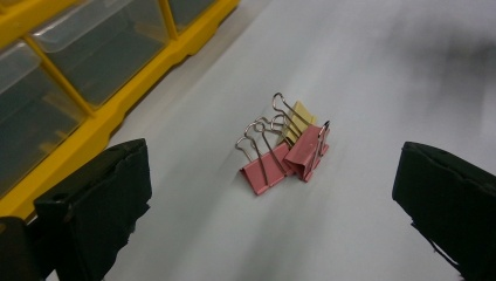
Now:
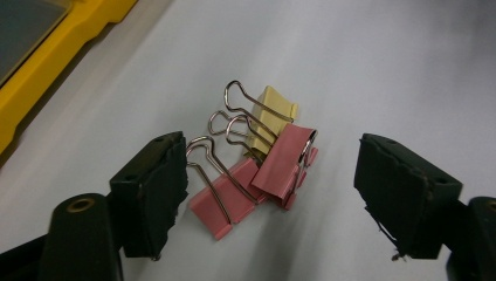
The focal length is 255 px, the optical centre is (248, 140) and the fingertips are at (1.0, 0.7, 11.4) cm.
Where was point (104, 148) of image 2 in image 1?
[180, 132]
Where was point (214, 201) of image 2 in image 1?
[260, 168]
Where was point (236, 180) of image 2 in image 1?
[275, 156]
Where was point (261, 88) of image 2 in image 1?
[293, 101]
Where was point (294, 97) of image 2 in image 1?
[314, 112]
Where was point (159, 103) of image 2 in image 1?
[219, 108]
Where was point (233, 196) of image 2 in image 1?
[272, 167]
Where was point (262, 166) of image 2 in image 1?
[292, 148]
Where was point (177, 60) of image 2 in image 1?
[233, 82]
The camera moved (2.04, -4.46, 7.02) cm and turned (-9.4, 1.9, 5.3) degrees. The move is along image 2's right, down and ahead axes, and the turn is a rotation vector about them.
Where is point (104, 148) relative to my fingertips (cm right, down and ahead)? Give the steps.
In image 1: (180, 132)
Lens distortion: small
With the camera's turn undone = (180, 132) rotated by (9.4, -1.9, -5.3) degrees = (167, 96)
Parallax in x = 167 - 104 = 63 px
Pixels from centre = 167 - 248 = -81 px
Depth = (focal length * move right - pixels from centre * move ahead) / parallax = (255 * 2.04 - (-81) * 7.02) / 63 = (520.2 - (-568.62)) / 63 = 1088.82 / 63 = 17.3 cm
Right of the camera = (x - centre x) * depth / focal length = (104 - 248) * 17.3 / 255 = -9.8 cm
Down from the camera = (y - centre y) * depth / focal length = (148 - 140) * 17.3 / 255 = 0.5 cm
Offset = (right, down, depth) - fingertips = (-9.8, 0.5, 17.3) - (1.0, 0.7, 11.4) = (-10.8, -0.2, 5.9) cm
Would the fingertips close on that exact spot? no
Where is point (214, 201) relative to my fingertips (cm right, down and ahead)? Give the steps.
In image 1: (260, 168)
Lens distortion: small
With the camera's turn undone = (260, 168) rotated by (9.4, -1.9, -5.3) degrees = (252, 125)
Parallax in y = 125 - 201 = -76 px
Pixels from centre = 125 - 140 = -15 px
Depth = (focal length * move down - pixels from centre * move ahead) / parallax = (255 * (-4.46) - (-15) * 7.02) / (-76) = (-1137.3 - (-105.3)) / (-76) = -1032 / (-76) = 13.6 cm
Right of the camera = (x - centre x) * depth / focal length = (214 - 248) * 13.6 / 255 = -1.8 cm
Down from the camera = (y - centre y) * depth / focal length = (201 - 140) * 13.6 / 255 = 3.3 cm
Offset = (right, down, depth) - fingertips = (-1.8, 3.3, 13.6) - (1.0, 0.7, 11.4) = (-2.8, 2.6, 2.2) cm
Would the fingertips close on that exact spot? no
